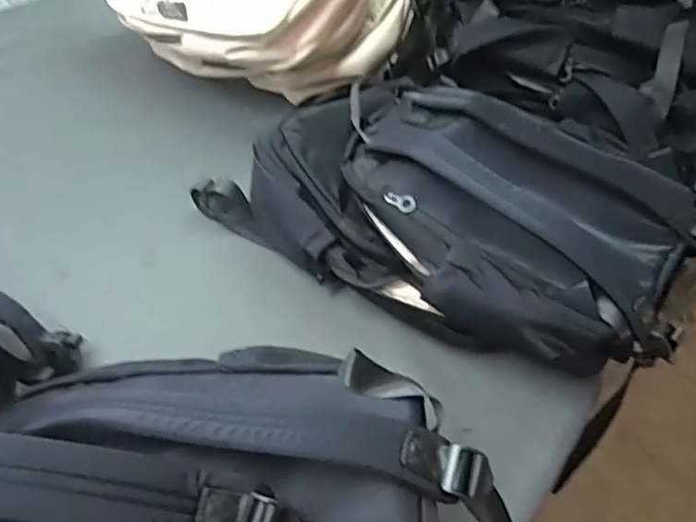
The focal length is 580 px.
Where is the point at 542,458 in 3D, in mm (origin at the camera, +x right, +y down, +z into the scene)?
(183, 186, 543)

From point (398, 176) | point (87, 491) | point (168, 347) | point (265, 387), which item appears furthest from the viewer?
point (398, 176)

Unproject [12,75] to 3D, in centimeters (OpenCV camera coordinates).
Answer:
(-54.2, -30.0, 94.6)

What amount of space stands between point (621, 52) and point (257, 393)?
2.158 feet

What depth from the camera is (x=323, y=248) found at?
0.613 m

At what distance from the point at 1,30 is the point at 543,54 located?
85.9 centimetres

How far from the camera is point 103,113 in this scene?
96.9cm

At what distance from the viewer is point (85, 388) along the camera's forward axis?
0.476 meters

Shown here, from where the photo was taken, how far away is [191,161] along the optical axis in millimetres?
903

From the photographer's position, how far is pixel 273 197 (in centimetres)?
65.3

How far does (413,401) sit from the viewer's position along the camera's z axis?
44.6 cm

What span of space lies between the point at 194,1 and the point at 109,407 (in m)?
0.677

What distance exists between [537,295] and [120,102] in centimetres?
77.4

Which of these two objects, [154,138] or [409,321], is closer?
[409,321]

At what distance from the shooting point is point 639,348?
0.541 metres

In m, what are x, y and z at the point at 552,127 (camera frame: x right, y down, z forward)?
(0.266, -0.173, 0.747)

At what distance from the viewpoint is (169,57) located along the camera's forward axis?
39.66 inches

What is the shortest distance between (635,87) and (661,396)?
106.9cm

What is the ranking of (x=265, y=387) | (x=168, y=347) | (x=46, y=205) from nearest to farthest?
(x=265, y=387) → (x=168, y=347) → (x=46, y=205)

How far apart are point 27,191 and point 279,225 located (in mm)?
404

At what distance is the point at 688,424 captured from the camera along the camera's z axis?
4.952 feet

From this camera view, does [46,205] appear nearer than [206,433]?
No

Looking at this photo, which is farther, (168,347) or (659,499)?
(659,499)
